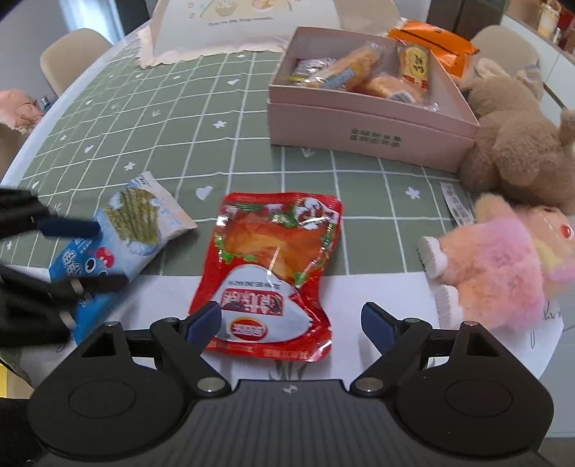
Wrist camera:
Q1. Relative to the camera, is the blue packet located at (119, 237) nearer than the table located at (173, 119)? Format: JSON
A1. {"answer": true}

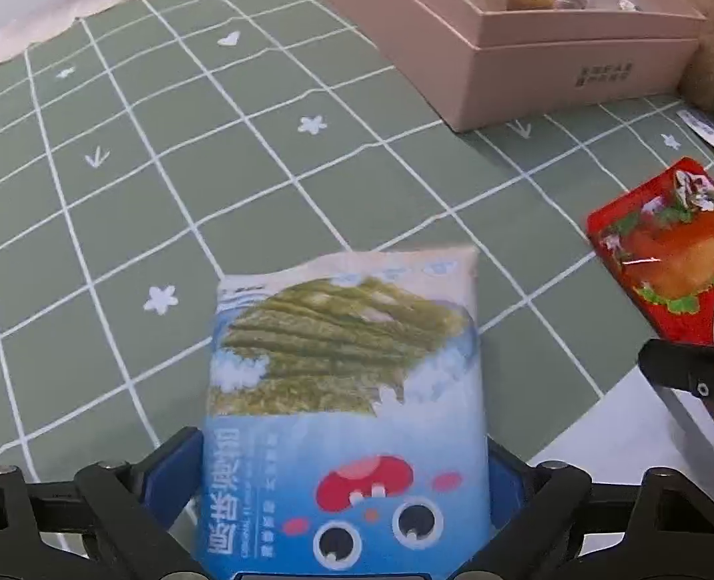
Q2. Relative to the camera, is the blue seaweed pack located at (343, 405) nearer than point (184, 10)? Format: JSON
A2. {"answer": true}

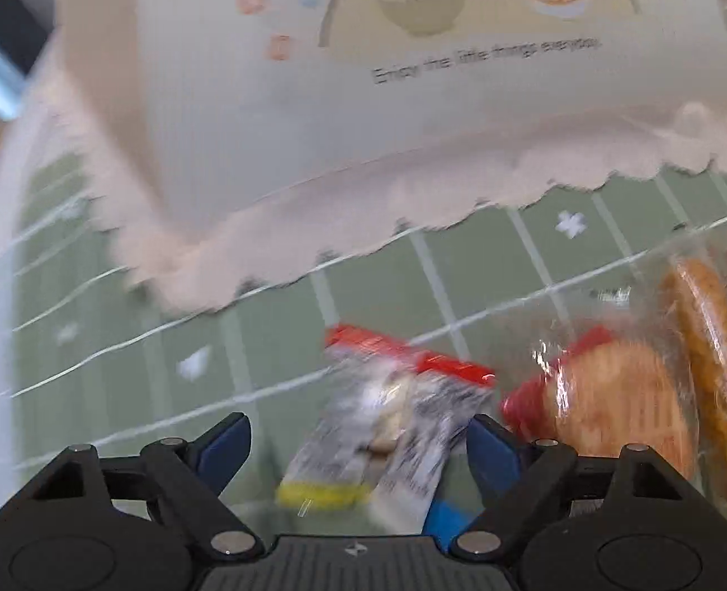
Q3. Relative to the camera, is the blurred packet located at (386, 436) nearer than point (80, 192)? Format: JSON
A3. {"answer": true}

